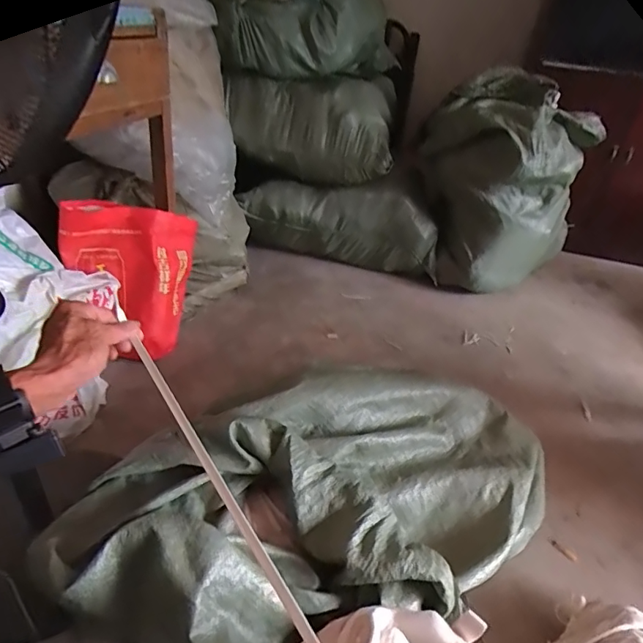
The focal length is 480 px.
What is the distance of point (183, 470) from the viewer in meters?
0.784

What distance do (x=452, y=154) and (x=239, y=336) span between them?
37.12 inches

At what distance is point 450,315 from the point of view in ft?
5.502

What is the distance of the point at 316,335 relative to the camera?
1499mm

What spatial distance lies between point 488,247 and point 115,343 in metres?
1.472

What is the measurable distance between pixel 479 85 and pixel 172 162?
1166mm

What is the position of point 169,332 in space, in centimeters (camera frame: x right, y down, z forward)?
(-41.7, 2.9, 130.3)

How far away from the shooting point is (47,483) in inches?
40.22

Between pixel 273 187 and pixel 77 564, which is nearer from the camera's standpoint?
pixel 77 564

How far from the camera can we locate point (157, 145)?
1209 mm

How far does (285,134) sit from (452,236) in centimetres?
68.5

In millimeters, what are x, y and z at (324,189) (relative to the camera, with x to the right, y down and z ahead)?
(12, -478, 1716)

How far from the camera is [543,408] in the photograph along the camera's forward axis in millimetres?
1293

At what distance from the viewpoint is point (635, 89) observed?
1.874 m

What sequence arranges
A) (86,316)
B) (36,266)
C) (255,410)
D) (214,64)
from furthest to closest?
(214,64) > (36,266) > (255,410) > (86,316)

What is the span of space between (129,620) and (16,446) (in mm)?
398

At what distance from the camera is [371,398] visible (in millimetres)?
958

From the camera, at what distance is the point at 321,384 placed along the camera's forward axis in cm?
94.3

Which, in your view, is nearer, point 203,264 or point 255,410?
point 255,410

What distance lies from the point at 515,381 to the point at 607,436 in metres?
0.261

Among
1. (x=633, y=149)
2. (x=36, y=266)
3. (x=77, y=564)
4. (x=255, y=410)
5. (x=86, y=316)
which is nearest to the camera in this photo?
(x=86, y=316)

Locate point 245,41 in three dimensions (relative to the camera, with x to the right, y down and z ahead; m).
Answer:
(-0.216, -0.797, 1.352)

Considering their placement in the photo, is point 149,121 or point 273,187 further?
point 273,187
